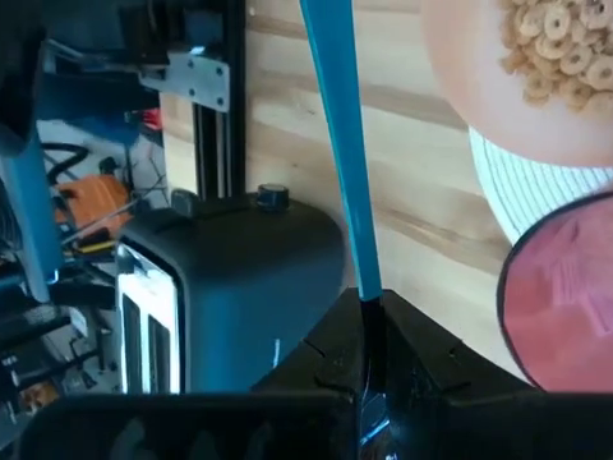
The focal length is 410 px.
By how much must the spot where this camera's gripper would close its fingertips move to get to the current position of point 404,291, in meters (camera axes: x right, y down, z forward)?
(0.076, 0.038, 0.277)

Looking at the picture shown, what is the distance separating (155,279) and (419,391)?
0.285m

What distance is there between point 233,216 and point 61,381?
16.677 ft

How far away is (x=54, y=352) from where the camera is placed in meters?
4.549

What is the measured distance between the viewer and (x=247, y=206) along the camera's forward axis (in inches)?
15.37

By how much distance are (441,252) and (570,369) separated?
0.199 meters

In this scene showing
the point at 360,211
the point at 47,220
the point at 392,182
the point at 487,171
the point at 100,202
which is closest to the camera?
the point at 360,211

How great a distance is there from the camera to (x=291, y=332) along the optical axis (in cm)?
37.5

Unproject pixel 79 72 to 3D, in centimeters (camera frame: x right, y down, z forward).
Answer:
(-38.0, -26.6, 71.8)

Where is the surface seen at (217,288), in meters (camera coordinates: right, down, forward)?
(-0.064, 0.042, 0.305)

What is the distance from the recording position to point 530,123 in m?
0.233

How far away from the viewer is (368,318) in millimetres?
90

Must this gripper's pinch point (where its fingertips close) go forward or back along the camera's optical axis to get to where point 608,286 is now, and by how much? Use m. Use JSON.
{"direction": "forward", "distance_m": 0.080}

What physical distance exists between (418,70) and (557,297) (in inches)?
8.34

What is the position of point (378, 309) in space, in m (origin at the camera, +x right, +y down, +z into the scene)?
(0.016, 0.018, 0.092)

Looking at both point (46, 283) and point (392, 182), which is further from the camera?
point (46, 283)

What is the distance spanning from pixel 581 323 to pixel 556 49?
0.480ft

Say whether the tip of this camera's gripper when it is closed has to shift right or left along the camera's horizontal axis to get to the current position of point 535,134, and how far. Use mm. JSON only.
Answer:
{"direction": "right", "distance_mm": 112}

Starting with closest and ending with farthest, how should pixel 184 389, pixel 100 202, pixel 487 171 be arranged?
pixel 487 171, pixel 184 389, pixel 100 202

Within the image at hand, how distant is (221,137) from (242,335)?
24.9 centimetres

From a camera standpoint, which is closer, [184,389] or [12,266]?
[184,389]

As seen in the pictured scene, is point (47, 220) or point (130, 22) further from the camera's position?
point (47, 220)

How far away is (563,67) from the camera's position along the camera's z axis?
216 mm

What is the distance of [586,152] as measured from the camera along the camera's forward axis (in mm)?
204

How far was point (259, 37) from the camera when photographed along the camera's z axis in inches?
16.44

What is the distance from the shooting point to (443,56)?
9.43 inches

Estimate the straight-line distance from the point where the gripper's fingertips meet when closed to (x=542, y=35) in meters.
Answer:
0.202
